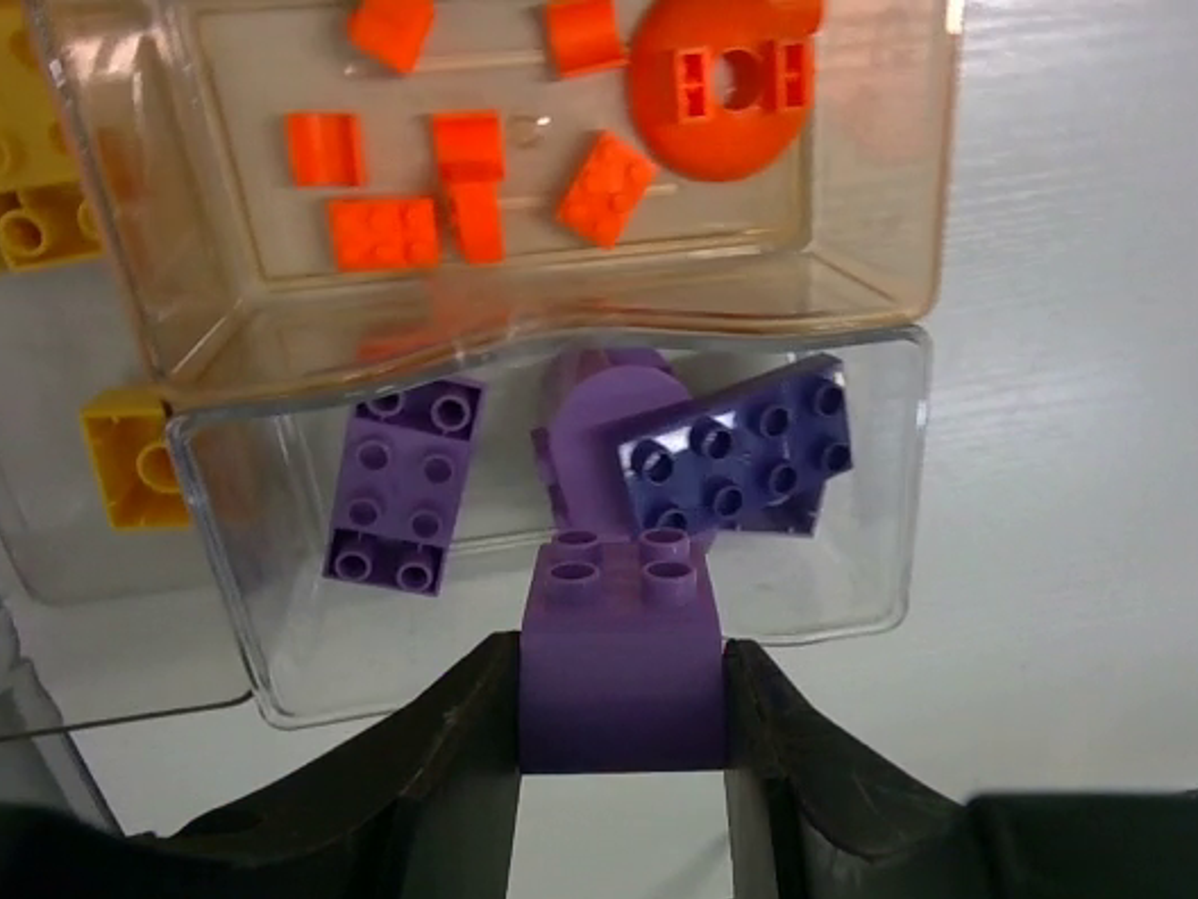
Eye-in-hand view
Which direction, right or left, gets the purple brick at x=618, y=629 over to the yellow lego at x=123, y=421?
Left.
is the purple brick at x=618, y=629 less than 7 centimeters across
Yes.
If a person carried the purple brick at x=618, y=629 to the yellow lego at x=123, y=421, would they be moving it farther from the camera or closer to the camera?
Farther.
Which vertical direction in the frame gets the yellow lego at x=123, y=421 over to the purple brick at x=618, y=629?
Down.
